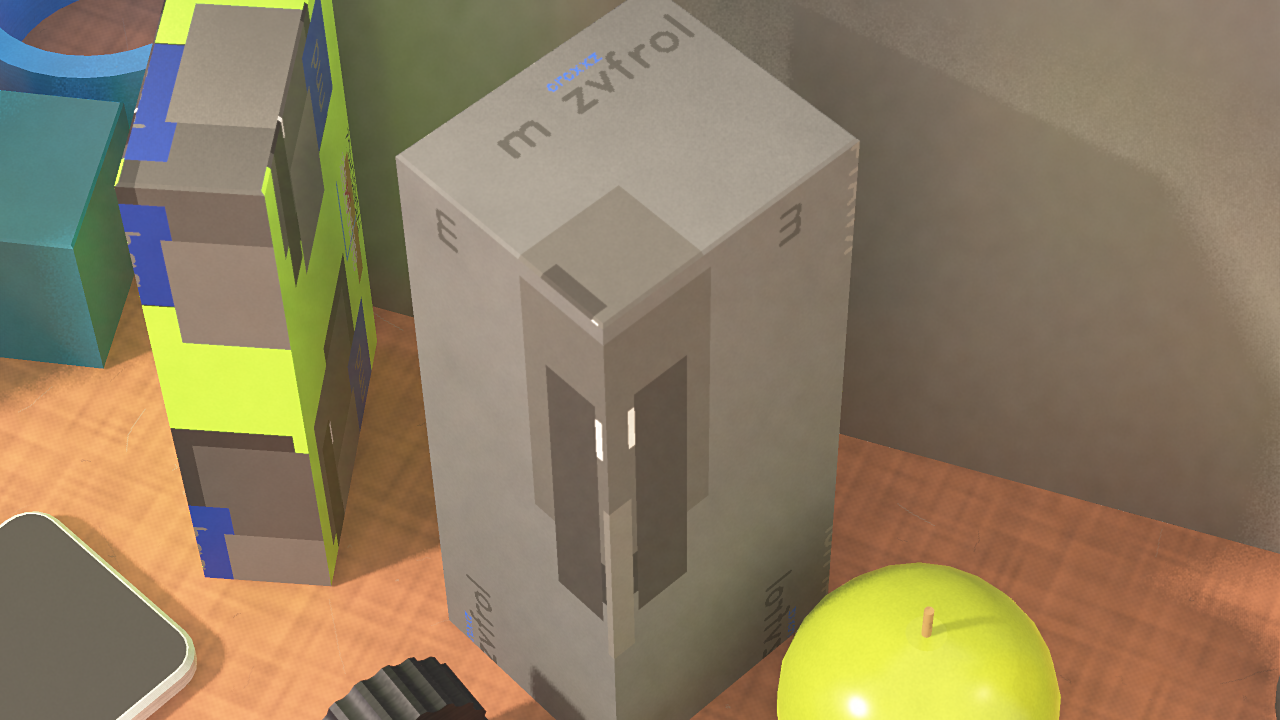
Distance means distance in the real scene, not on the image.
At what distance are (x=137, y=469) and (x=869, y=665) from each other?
0.771 feet

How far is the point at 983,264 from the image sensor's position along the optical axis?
76.3cm

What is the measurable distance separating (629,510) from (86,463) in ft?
0.72

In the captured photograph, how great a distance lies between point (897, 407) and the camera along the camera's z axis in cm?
82.2

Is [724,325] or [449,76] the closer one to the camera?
[724,325]

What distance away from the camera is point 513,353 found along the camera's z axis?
26.20 inches

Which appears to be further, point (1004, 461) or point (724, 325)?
point (1004, 461)

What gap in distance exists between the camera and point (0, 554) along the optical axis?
809 millimetres

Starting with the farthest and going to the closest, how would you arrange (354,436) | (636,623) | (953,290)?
(354,436), (953,290), (636,623)

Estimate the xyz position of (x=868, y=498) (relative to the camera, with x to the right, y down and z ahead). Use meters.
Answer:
(0.064, 0.039, 0.827)

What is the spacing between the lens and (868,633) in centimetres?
72.4

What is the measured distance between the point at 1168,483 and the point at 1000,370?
0.06m

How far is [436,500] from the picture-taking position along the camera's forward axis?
757mm

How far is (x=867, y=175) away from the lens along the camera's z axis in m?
0.75

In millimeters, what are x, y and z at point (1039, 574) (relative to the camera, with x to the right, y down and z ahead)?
(110, 59, 810)

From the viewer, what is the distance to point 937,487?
32.63 inches

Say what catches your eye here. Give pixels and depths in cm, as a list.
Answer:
- box [632, 362]: 64.0 cm

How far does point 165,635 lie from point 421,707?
0.10 m
